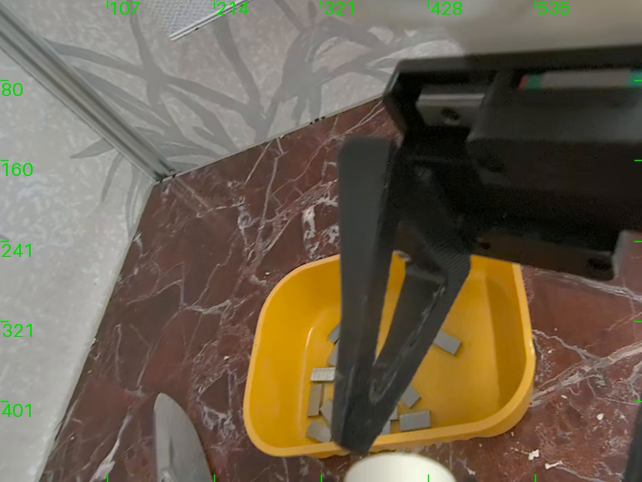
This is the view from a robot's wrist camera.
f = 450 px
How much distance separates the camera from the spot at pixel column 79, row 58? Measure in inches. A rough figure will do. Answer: 30
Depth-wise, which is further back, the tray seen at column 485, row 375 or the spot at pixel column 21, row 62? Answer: spot at pixel column 21, row 62
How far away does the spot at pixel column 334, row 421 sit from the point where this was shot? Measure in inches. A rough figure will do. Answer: 5
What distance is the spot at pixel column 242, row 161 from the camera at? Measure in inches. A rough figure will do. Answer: 29
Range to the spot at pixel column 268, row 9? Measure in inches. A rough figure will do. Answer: 26
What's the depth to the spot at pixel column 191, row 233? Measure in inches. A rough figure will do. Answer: 28
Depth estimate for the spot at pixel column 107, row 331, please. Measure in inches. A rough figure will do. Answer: 27
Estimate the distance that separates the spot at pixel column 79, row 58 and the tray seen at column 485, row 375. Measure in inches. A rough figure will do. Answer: 29
